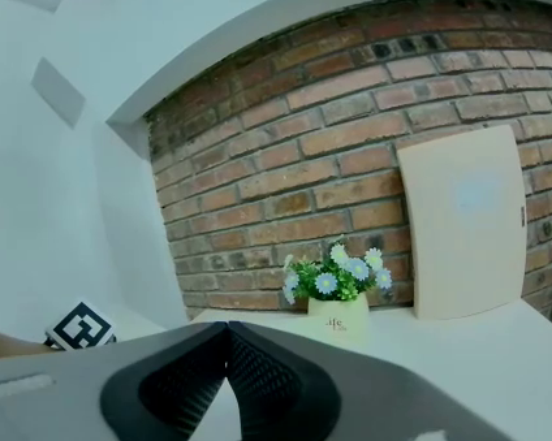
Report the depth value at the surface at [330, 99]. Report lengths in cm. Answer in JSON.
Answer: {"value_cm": 40.3}
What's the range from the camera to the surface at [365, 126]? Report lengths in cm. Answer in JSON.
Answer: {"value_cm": 39.1}
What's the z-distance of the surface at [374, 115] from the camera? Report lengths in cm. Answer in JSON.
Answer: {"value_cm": 38.3}
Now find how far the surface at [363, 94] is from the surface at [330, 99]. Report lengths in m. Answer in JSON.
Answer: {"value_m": 0.073}
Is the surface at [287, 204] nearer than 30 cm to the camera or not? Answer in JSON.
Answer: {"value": false}
